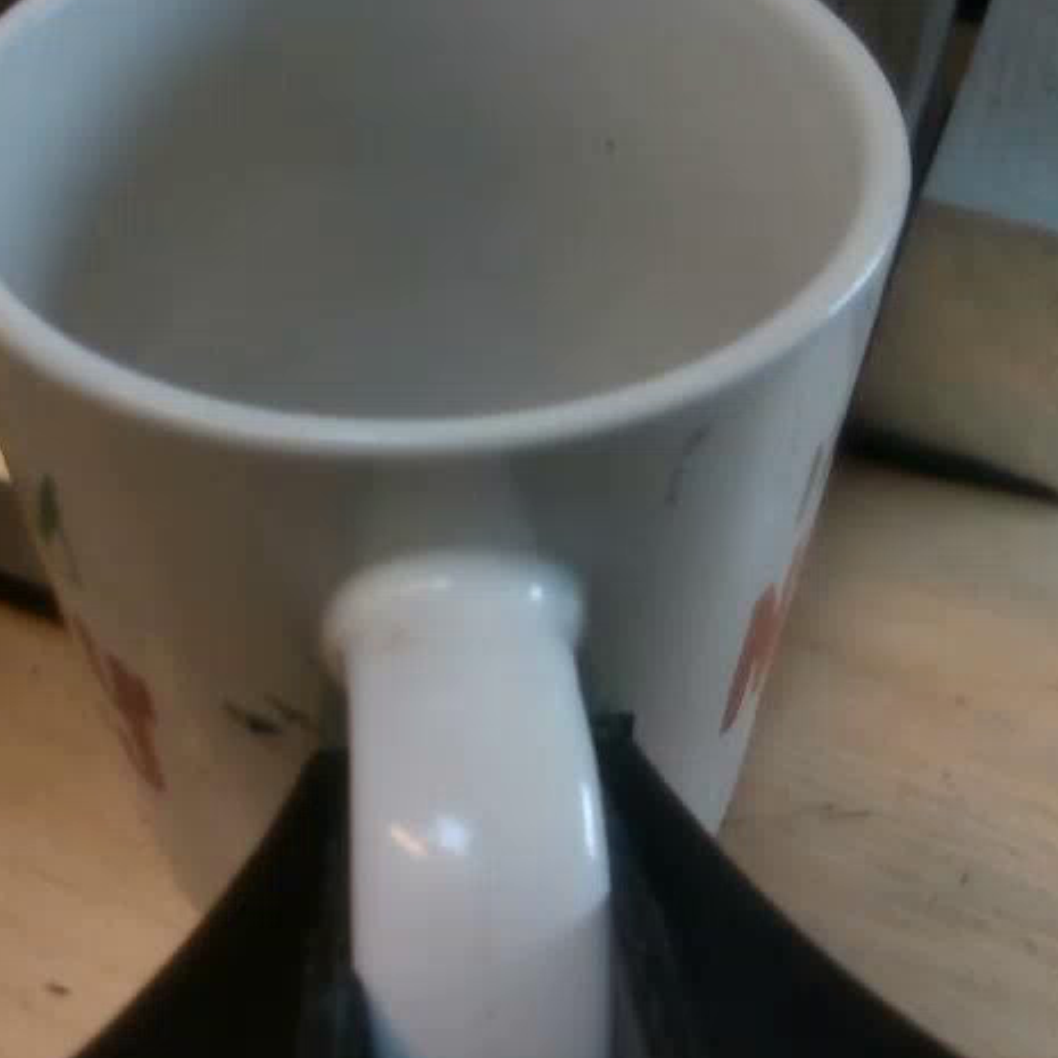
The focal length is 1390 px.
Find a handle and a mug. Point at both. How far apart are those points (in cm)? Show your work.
Handle: pixel (481, 868), depth ≈ 8.0 cm
Mug: pixel (415, 324), depth ≈ 17.1 cm
Gap across the image ≈ 4.7 cm
Depth gap = 17.1 − 8.0 = 9.1 cm
Distance = √(gap across the image² + depth gap²) = √(4.7² + 9.1²) = 10.2 cm
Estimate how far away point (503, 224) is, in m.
0.164
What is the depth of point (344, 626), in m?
0.097
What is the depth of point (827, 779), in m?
0.322
